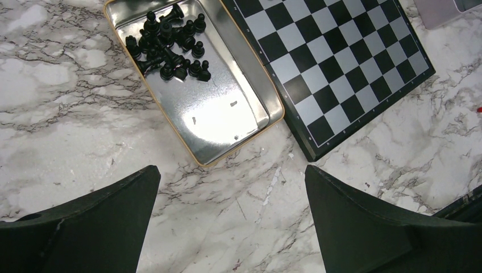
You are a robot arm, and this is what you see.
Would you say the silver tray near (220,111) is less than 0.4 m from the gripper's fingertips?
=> yes
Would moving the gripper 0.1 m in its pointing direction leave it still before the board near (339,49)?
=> yes
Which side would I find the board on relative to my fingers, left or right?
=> right
